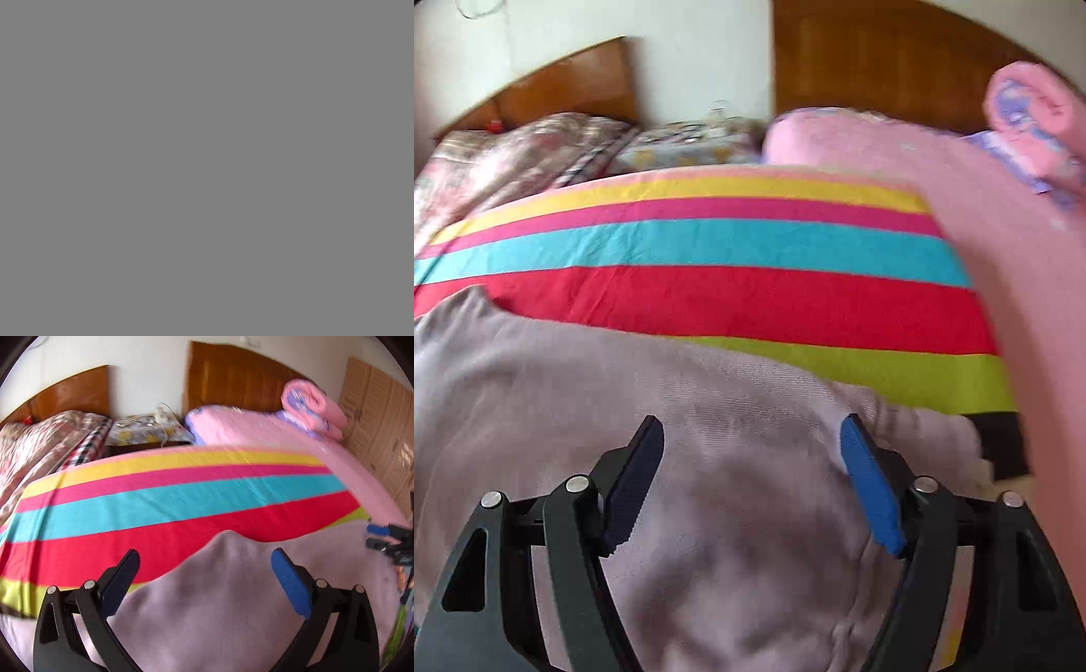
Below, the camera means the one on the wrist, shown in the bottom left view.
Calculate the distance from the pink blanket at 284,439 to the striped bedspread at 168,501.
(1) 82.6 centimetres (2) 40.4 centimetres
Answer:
1
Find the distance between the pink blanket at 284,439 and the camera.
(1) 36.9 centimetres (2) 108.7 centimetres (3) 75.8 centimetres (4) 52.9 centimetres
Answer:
3
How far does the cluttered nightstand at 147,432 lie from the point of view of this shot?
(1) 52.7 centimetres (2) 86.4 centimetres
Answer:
2
